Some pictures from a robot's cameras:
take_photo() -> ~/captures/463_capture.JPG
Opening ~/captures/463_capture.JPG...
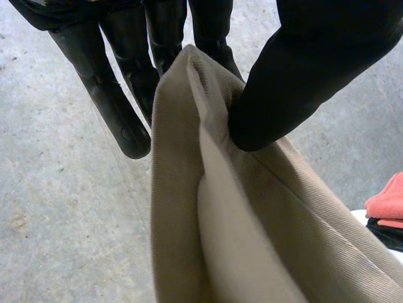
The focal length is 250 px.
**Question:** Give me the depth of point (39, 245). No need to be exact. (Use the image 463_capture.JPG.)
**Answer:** 54 cm.

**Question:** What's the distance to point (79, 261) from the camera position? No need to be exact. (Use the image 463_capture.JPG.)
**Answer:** 56 cm.

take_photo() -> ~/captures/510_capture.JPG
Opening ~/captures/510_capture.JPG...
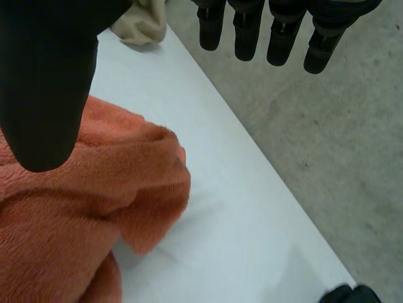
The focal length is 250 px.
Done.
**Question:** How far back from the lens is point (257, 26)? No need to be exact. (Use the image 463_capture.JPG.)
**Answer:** 88 cm.

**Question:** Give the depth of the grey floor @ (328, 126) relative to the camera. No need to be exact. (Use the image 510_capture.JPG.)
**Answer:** 64 cm.

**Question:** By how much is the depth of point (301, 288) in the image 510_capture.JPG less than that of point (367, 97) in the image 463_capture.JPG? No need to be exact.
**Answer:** 64 cm.

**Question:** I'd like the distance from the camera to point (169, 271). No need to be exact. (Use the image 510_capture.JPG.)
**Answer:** 27 cm.

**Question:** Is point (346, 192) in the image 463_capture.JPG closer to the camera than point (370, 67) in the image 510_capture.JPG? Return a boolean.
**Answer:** False

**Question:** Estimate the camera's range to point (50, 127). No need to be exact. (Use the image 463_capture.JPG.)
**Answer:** 60 cm.

